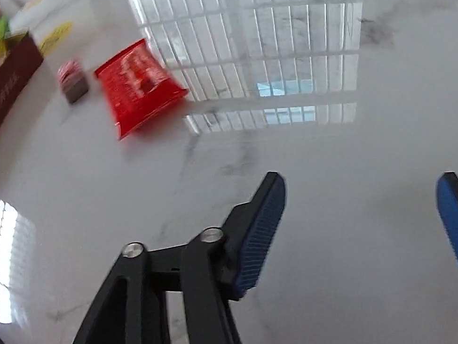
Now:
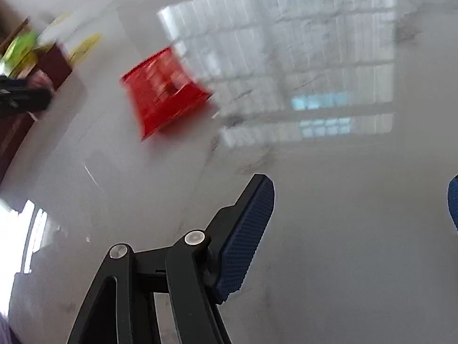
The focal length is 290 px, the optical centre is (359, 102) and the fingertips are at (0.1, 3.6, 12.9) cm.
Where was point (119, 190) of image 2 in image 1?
[97, 191]
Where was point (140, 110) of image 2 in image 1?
[116, 107]
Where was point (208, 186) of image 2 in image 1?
[189, 184]
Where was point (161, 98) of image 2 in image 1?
[137, 95]
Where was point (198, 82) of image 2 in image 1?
[171, 73]
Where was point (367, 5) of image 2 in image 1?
out of view
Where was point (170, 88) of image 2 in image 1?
[147, 84]
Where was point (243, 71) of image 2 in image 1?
[212, 57]
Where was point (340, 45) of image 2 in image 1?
[309, 34]
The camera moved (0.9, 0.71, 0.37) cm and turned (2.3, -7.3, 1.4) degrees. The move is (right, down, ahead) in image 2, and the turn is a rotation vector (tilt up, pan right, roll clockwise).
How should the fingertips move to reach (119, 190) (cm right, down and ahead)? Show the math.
Match in image 1: (97, 191)
Lens distortion: too large to triangulate
Depth by eye ≈ 13.7 cm
Right of the camera ≈ -16.1 cm
Down from the camera ≈ 5.9 cm
Offset = (right, down, depth) - fingertips = (-16.1, 5.9, 13.7) - (0.1, 3.6, 12.9) = (-16.2, 2.3, 0.8) cm
Is that point where the fingertips would close? no
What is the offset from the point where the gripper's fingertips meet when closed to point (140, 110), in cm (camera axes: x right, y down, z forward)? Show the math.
Match in image 1: (116, 107)
Lens distortion: too large to triangulate
Depth by eye ≈ 16.9 cm
Right of the camera ≈ -16.1 cm
Down from the camera ≈ 0.7 cm
Offset = (right, down, depth) - fingertips = (-16.1, 0.7, 16.9) - (0.1, 3.6, 12.9) = (-16.2, -2.9, 4.0) cm
Is that point where the fingertips would close? no
